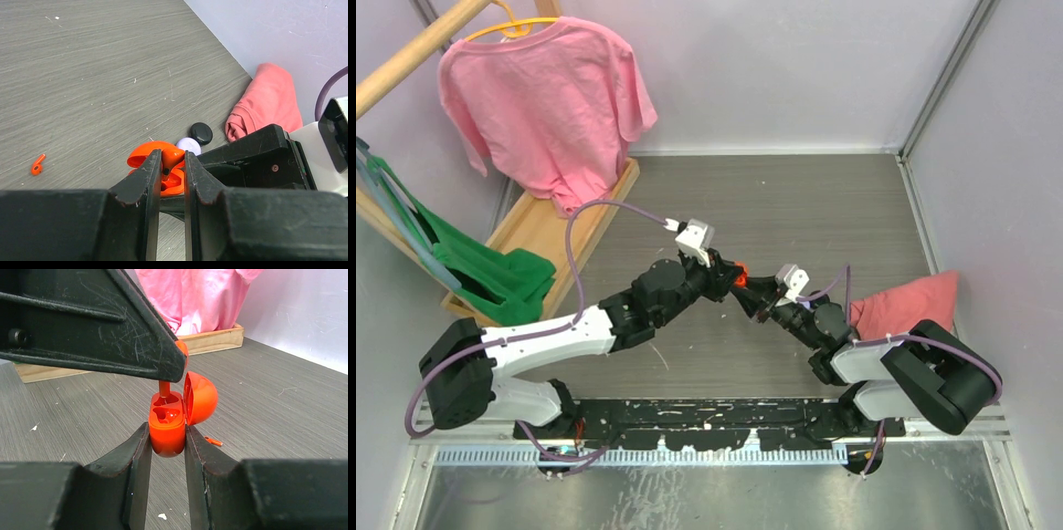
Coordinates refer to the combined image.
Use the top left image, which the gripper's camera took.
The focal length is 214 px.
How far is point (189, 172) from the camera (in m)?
0.10
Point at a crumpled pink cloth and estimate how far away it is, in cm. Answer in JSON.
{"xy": [266, 106], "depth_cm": 48.4}
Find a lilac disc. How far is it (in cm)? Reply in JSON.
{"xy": [189, 145], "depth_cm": 39.4}
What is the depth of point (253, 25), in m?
0.59
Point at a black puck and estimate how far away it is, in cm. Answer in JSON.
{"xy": [201, 131], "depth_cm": 42.3}
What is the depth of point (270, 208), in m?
0.03
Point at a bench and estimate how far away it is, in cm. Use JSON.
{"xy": [109, 65], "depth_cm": 43.5}
